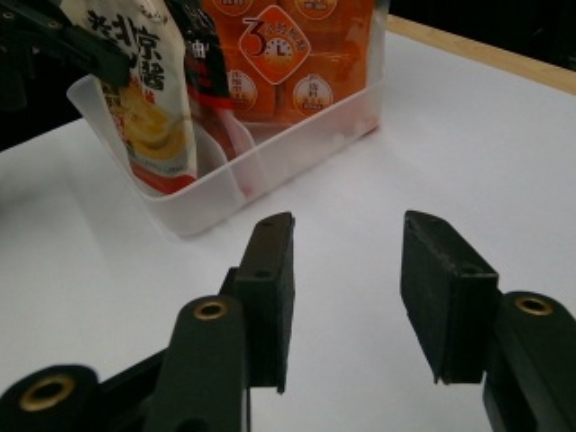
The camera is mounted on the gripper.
[INFO] relative depth the orange multi-pack bag at pixel <303, 54> wrt the point at <510, 209>: 5.8 centimetres
[INFO] relative depth the point at <89, 78> wrt the pouch at pixel <146, 99>: 7.0 centimetres
[INFO] relative depth the point at <564, 44> wrt the point at <144, 114>: 114.1 centimetres
[INFO] relative depth the point at <515, 110> wrt the black-and-red hotpot sachet at pixel <197, 54>: 8.6 centimetres
[INFO] depth reading for the point at <74, 45>: 25.4 centimetres
